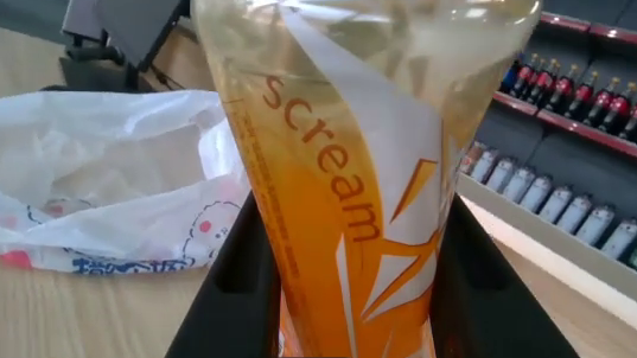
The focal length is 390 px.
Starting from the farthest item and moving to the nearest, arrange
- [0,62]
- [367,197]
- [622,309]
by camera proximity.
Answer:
[0,62], [622,309], [367,197]

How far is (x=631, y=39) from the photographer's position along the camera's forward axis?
1770 mm

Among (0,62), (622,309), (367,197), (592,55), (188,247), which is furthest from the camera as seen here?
(592,55)

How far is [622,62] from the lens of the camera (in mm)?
1886

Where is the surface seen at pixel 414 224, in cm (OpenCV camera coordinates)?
(1.8, 0.9, 7.3)

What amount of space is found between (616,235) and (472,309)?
1.75 m

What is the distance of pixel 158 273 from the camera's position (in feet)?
1.21

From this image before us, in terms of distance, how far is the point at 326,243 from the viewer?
0.246ft

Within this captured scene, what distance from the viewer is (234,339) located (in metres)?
0.07

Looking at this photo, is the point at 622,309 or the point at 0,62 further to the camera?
the point at 0,62

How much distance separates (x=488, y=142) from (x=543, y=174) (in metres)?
0.31

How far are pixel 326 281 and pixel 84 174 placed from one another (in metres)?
0.46

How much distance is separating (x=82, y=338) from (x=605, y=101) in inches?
90.23

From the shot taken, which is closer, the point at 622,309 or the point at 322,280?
the point at 322,280

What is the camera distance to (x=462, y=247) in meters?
0.09

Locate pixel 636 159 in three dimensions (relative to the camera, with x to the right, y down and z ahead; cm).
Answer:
(124.7, -7.7, 148.4)

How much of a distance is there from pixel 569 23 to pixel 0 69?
2.32 meters

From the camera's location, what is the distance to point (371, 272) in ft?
0.25

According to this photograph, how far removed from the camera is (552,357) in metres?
0.06

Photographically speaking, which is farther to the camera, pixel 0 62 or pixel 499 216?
pixel 0 62

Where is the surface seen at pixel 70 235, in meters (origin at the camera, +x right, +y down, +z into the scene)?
(-0.211, 0.048, 0.324)

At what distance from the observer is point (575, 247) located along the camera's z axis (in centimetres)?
37.2
